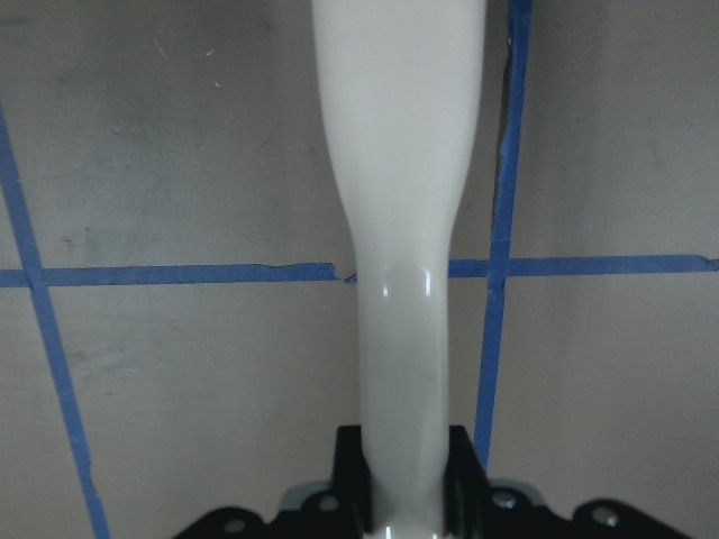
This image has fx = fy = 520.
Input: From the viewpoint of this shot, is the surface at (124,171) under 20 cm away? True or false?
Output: false
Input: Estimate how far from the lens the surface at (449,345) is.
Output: around 28.5 cm
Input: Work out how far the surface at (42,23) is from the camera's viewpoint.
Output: around 22.3 cm
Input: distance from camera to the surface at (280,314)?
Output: around 27.7 cm
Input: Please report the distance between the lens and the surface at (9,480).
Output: around 31.8 cm
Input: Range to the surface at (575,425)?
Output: around 30.7 cm
